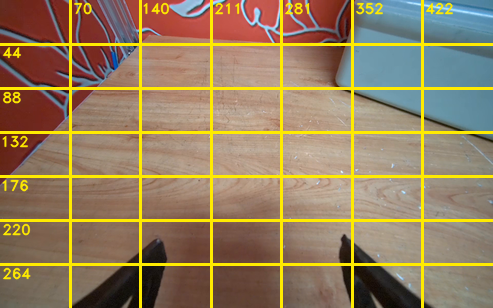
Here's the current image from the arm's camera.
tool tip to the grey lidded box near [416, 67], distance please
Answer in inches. 11.4
